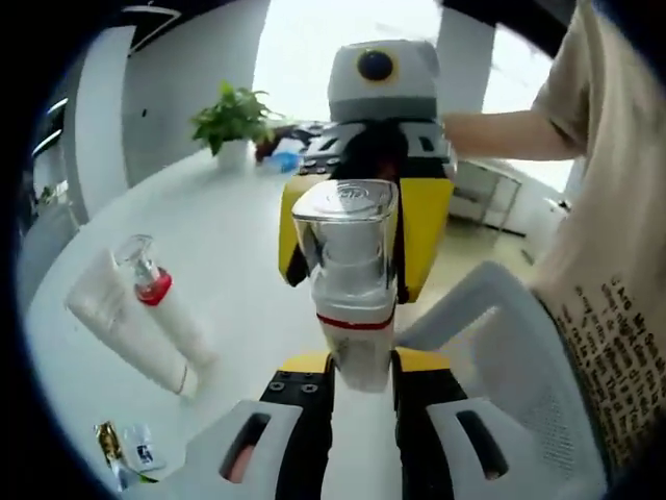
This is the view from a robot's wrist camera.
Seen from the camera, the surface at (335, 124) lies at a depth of 14.2 cm.
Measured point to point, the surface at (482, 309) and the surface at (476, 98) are 241.5 cm apart.
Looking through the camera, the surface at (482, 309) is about 20.0 cm away.
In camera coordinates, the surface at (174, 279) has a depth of 29.0 cm.
